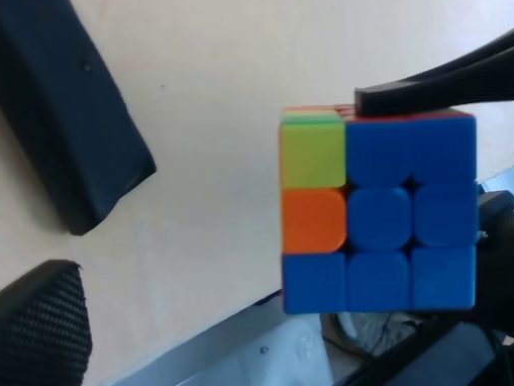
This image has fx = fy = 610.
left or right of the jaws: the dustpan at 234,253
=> Not in view.
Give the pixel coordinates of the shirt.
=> Not in the image.
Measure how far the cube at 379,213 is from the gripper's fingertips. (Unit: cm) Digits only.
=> 3.8
